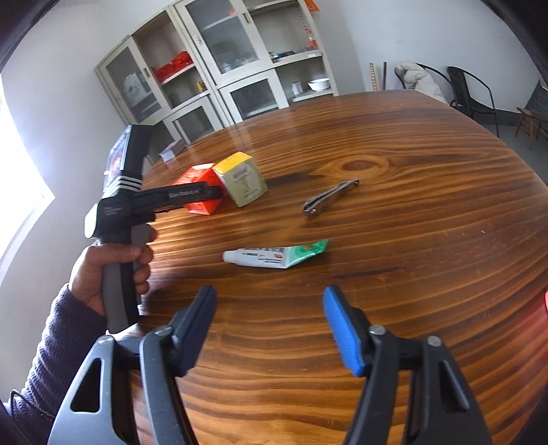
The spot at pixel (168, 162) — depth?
The camera is 61.7 cm from the spot at pixel (168, 162).
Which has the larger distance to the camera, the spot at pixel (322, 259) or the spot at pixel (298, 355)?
The spot at pixel (322, 259) is further.
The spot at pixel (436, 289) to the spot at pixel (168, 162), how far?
Looks like 73.3 cm.
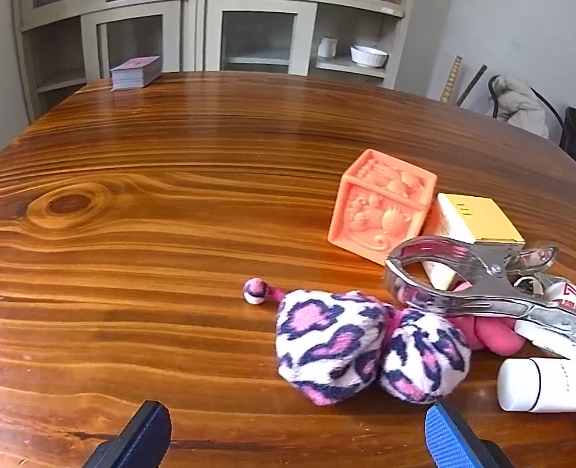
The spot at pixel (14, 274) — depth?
The camera is 19.1 cm from the spot at pixel (14, 274).
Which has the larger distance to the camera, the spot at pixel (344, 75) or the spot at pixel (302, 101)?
The spot at pixel (344, 75) is further.
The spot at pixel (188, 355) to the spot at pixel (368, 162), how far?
Looks like 15.8 cm.
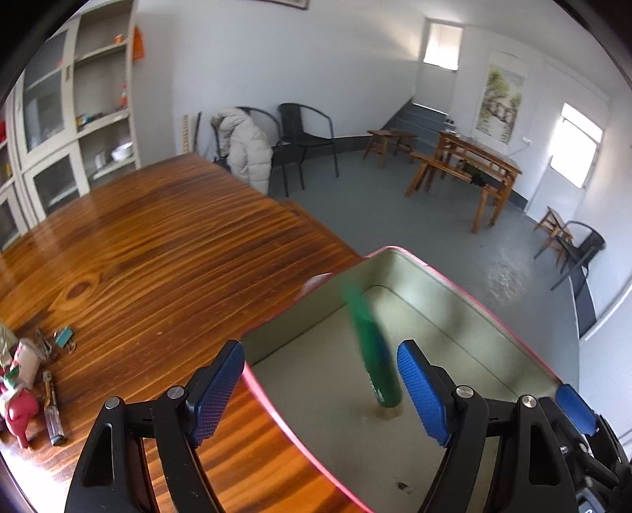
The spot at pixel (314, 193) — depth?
The camera is 201.6 cm from the spot at pixel (314, 193).
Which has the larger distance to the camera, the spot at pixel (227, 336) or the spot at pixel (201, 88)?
The spot at pixel (201, 88) is further.
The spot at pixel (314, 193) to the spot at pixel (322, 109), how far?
Looks like 116.7 cm.
